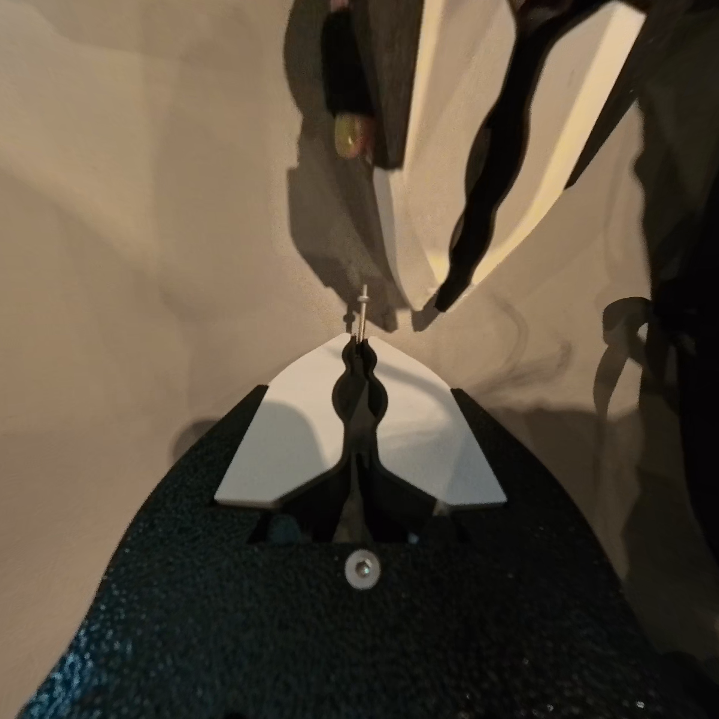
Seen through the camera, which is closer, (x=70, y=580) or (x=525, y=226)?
(x=525, y=226)

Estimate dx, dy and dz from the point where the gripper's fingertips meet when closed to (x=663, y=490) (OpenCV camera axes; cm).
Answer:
(17.5, 8.4, 3.0)

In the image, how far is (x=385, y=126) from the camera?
75 millimetres

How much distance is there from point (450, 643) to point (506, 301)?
0.148m

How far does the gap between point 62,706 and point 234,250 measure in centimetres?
13.8

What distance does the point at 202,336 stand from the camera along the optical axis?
0.451 feet

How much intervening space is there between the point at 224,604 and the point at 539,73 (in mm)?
135

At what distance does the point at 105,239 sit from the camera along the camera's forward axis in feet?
0.427

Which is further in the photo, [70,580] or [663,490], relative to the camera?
[663,490]

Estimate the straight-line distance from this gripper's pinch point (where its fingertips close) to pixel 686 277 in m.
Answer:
0.178

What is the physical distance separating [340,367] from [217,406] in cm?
7.2

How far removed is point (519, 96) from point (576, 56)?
0.014 m

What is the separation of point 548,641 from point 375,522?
119 mm

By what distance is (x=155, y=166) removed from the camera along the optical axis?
0.430ft

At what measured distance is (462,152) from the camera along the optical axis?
0.084m

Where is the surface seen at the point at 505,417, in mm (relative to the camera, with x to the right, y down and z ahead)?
(77, 31, 159)

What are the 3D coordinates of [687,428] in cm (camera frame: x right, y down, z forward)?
(18.3, 3.8, 16.8)

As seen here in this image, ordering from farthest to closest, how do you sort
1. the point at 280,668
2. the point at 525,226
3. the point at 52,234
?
the point at 52,234 > the point at 525,226 > the point at 280,668

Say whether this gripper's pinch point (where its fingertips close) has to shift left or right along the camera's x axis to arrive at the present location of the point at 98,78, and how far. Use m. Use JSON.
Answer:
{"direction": "left", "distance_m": 0.110}

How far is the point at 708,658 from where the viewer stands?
0.183 meters

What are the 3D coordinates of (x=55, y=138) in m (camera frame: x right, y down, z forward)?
(-0.126, -0.092, 0.125)

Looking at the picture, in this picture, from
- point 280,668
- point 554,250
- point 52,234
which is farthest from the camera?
point 554,250

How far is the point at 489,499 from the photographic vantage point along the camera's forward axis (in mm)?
64

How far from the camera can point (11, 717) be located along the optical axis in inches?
5.25

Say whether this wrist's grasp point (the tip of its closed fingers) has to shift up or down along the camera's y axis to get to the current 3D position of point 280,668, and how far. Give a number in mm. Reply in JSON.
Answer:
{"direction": "down", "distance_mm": 50}

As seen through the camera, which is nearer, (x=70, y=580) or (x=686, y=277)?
(x=70, y=580)

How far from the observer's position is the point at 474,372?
0.156 metres
